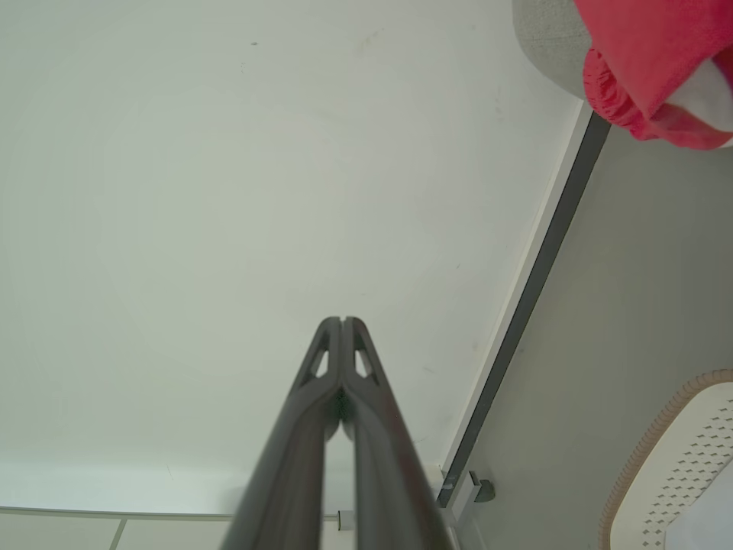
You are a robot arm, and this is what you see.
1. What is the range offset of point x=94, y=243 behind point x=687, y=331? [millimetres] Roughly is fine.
My estimate is 158 mm.
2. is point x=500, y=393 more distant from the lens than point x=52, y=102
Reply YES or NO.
YES
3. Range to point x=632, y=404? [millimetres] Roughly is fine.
I'd say 573 mm.
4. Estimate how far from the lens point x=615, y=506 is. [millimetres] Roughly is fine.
411 mm or so.
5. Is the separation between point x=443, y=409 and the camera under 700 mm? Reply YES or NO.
NO
